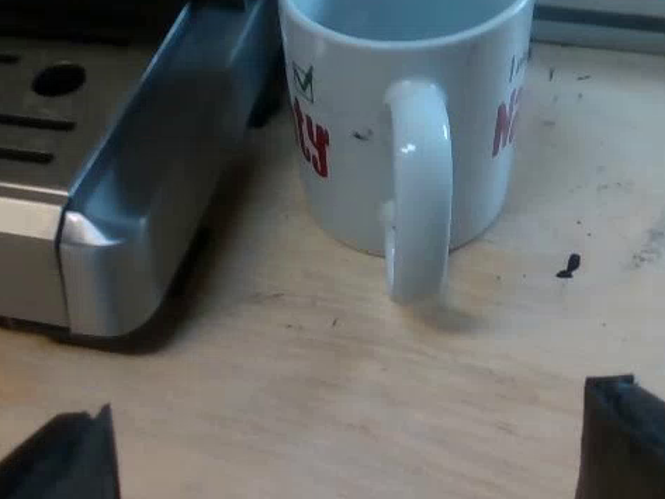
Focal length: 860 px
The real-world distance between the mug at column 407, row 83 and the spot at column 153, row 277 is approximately 10.1 centimetres.
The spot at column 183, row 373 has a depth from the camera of 28.7 centimetres.
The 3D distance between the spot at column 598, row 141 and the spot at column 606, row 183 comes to 2.4 centimetres.
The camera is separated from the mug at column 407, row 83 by 25.2 centimetres.
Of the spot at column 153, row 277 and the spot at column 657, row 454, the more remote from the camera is the spot at column 153, row 277.
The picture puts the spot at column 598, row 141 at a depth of 34.8 centimetres.
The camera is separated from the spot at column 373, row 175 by 28.4 centimetres.
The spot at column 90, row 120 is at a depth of 28.9 centimetres.
